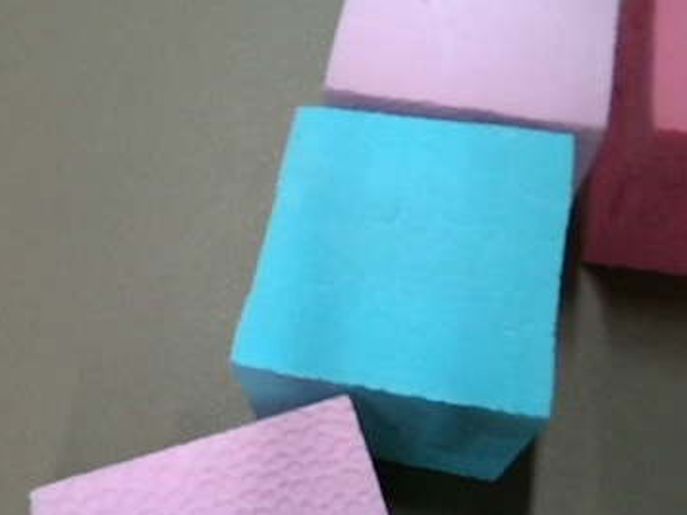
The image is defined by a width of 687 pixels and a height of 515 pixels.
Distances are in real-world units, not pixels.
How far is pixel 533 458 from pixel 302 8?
0.162 meters

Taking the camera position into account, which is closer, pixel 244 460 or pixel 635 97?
pixel 244 460

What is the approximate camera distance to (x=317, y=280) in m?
0.145

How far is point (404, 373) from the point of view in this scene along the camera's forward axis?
5.36 inches

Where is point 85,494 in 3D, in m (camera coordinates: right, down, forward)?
(-0.045, 0.041, 0.124)

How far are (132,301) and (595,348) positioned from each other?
126mm

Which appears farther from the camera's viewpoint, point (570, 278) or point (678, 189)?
point (570, 278)

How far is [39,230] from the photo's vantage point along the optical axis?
0.220 metres

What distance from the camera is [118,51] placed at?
25.1 cm

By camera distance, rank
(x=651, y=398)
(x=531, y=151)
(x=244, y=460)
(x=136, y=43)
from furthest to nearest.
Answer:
(x=136, y=43) > (x=651, y=398) > (x=531, y=151) > (x=244, y=460)

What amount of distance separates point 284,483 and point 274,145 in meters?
0.129

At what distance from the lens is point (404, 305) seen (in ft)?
0.467

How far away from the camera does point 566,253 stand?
21.2 cm

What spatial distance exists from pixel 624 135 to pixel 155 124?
0.449 ft

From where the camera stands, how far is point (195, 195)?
224 mm

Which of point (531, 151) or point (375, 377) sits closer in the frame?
point (375, 377)

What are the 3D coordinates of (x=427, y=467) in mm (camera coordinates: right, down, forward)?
(21, 52, 185)

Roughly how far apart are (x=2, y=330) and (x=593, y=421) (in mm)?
161

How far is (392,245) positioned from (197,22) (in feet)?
0.475

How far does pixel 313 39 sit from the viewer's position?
0.250 meters

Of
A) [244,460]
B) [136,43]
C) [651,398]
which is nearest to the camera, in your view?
[244,460]

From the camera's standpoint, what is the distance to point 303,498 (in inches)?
4.84

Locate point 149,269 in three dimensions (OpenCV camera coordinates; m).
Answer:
(-0.056, 0.003, 0.213)
